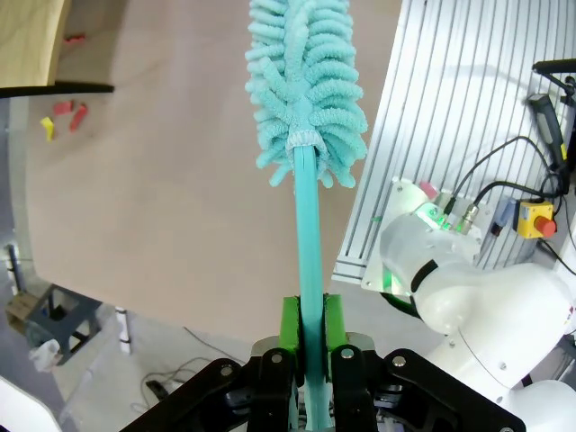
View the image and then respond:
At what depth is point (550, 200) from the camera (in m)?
0.580

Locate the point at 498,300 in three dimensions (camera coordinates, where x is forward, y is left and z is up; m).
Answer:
(0.301, -0.228, -0.087)

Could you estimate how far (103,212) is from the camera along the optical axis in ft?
1.623

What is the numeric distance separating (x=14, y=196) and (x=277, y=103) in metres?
2.159

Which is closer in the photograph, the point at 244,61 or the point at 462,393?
the point at 462,393

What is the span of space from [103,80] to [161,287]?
14.31 inches

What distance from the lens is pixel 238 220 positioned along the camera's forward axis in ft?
1.613

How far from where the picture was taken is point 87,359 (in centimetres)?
185.0

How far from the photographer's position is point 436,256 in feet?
1.532

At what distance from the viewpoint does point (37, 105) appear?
0.431 meters

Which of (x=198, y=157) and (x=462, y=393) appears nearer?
(x=462, y=393)

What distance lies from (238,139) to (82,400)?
2.827m

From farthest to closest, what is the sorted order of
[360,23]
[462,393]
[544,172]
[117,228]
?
[544,172] → [117,228] → [360,23] → [462,393]

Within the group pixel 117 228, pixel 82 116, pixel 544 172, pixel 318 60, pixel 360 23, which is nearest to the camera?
pixel 318 60

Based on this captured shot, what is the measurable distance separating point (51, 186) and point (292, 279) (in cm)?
46.8

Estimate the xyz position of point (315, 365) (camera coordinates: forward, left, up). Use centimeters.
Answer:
(12.8, -1.0, -6.1)

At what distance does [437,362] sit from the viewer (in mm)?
349

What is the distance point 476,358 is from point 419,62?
50.3 centimetres

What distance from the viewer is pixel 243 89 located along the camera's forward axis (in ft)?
1.397

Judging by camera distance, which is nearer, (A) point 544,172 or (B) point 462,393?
(B) point 462,393

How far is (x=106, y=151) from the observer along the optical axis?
458mm

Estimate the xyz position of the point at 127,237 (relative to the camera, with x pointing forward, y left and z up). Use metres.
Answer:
(0.508, 0.277, -0.027)

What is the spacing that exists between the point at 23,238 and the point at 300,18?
223.7 centimetres
